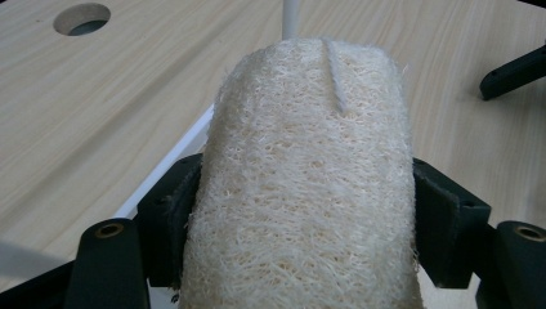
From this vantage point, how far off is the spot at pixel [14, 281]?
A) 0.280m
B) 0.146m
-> B
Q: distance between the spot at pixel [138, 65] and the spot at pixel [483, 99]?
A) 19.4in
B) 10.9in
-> B
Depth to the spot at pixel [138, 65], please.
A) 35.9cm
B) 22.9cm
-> B
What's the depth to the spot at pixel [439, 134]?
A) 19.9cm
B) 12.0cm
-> A
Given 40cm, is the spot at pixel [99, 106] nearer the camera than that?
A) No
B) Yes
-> B
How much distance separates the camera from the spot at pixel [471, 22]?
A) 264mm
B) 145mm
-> A
